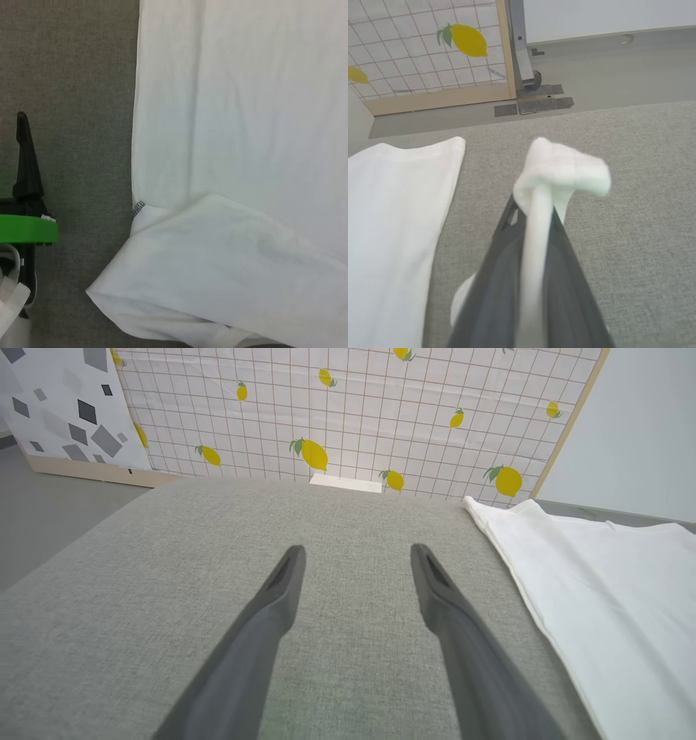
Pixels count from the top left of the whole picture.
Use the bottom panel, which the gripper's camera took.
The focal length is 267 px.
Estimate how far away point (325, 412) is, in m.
0.743
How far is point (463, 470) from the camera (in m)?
0.795
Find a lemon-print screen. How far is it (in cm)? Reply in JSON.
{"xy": [353, 401], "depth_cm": 71.9}
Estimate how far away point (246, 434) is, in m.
0.807
